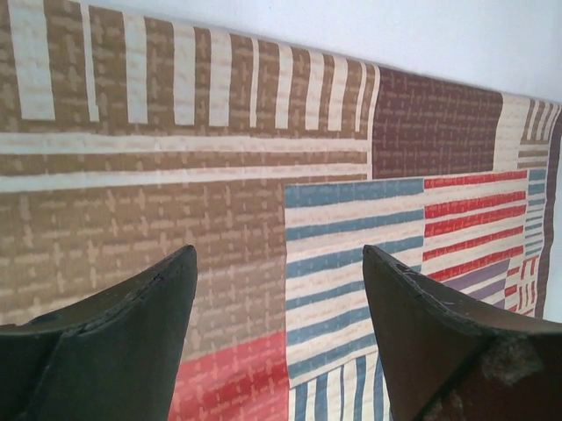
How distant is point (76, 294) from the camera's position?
0.172 m

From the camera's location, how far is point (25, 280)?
161 mm

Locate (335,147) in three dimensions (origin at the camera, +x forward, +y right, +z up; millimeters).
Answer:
(253, 39, 47)

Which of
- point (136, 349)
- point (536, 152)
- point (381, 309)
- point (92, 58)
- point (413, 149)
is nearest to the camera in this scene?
point (136, 349)

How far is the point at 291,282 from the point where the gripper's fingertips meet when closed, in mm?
102

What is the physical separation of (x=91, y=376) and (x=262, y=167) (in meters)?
0.168

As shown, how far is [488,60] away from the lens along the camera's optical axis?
0.349 m

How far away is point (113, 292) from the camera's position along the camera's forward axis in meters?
0.094

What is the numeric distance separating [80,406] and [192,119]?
156 mm

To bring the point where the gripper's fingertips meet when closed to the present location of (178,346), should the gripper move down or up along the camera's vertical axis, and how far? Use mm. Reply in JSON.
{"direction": "down", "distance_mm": 31}

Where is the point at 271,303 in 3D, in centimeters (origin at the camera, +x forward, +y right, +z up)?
(23.8, -0.8, -6.5)

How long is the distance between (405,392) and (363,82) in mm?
221

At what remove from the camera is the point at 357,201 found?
0.888 feet

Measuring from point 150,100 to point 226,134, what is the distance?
0.047 meters

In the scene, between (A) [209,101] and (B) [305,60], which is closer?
(A) [209,101]

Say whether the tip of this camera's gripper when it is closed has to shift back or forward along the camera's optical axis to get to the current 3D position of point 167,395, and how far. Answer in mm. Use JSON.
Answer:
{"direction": "back", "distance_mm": 39}

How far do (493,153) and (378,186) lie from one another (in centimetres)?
18.4

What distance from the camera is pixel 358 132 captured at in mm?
264

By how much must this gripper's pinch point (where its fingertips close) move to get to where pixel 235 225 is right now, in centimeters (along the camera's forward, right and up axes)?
(6.7, -2.8, 0.9)

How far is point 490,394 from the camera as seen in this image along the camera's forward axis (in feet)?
0.204

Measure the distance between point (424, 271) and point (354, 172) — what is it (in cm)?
13.7

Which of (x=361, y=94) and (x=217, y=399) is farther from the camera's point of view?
(x=361, y=94)

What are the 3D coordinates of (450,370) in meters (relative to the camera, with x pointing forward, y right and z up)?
(0.072, 0.036, -0.034)

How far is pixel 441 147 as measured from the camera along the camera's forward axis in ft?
1.058

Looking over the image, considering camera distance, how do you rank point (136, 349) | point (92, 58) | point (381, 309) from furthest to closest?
point (92, 58)
point (381, 309)
point (136, 349)

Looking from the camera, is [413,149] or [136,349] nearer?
[136,349]

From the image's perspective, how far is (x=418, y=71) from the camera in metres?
0.293
